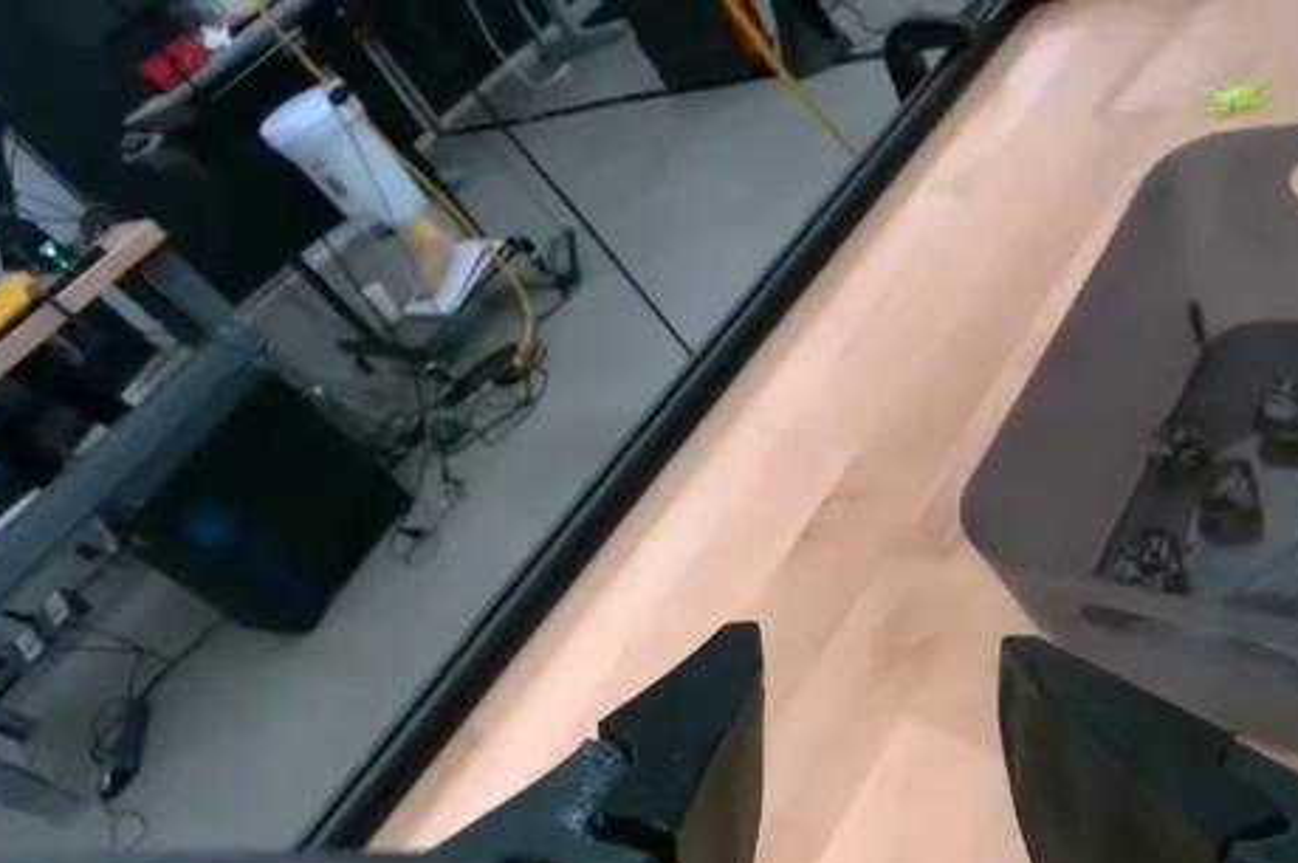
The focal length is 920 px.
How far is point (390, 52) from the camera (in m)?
3.920
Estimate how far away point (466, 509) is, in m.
2.337
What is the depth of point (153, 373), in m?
2.708
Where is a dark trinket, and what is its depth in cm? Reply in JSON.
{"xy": [1231, 517], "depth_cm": 31.5}
